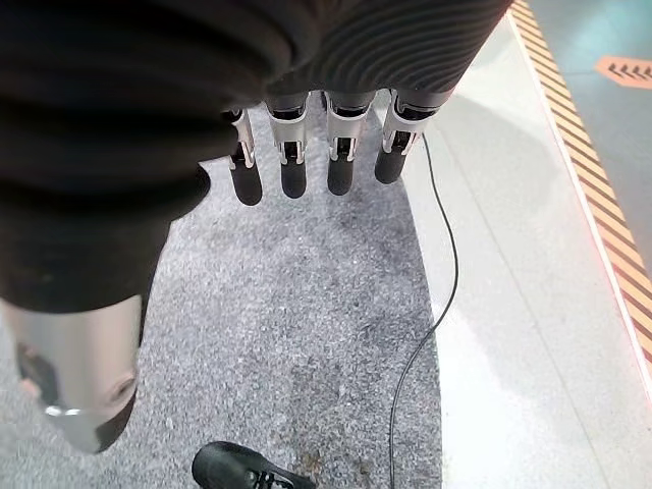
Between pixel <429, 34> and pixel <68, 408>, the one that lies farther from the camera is pixel <429, 34>.
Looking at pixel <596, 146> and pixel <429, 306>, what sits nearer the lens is pixel <429, 306>.
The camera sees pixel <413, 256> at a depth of 0.67 metres.
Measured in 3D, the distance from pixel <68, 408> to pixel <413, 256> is 0.67 metres.
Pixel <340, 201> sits 0.72 metres from the camera.
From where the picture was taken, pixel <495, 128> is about 0.88 metres away.
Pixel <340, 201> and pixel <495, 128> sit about 0.52 metres from each other.
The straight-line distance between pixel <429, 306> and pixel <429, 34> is 0.60 metres.
